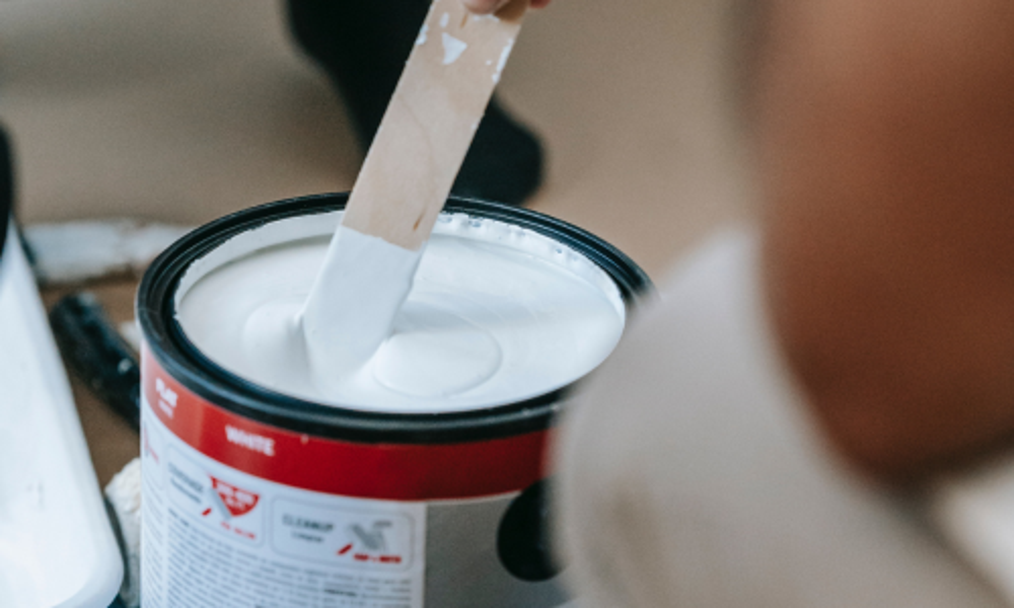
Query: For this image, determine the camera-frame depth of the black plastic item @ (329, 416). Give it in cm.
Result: 41.4 centimetres
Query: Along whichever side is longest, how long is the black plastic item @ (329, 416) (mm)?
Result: 168 millimetres
